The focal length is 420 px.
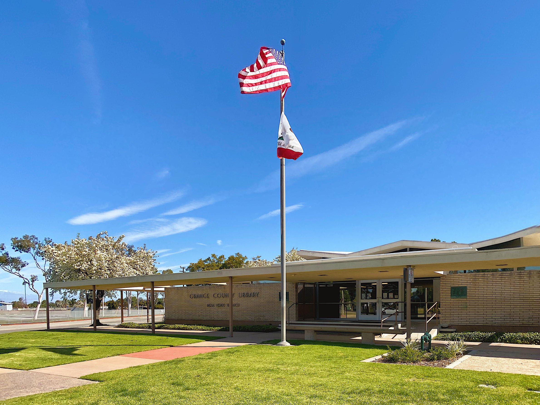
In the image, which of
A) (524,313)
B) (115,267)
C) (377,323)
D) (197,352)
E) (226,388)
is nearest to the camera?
(226,388)

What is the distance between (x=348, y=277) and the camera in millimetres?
20723

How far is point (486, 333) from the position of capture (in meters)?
15.7

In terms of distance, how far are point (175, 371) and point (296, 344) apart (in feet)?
18.4

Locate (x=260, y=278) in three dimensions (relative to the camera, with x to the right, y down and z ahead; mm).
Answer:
(-511, 3997, 21926)

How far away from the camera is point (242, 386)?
26.9ft

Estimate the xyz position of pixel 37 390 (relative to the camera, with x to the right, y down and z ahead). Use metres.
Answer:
(-4.89, 3.96, 8.80)

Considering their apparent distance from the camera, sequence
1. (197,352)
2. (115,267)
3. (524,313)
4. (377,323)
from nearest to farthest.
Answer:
(197,352) < (524,313) < (377,323) < (115,267)

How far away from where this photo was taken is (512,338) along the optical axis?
1461cm

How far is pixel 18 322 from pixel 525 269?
141 ft

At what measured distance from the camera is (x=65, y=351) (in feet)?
49.4

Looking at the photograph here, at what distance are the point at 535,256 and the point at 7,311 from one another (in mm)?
74718

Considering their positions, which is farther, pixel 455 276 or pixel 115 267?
pixel 115 267

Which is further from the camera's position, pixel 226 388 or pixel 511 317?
pixel 511 317

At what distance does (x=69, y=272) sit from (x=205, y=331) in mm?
18277

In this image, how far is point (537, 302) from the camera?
52.9ft

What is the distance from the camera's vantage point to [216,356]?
12.5 m

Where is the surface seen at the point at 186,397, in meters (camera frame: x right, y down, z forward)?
(-1.50, 3.49, 7.48)

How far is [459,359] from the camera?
422 inches

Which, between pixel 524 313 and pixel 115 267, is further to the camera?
pixel 115 267

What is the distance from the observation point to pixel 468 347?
1332 centimetres

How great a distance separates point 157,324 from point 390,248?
16.4 meters

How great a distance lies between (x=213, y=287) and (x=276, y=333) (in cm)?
774
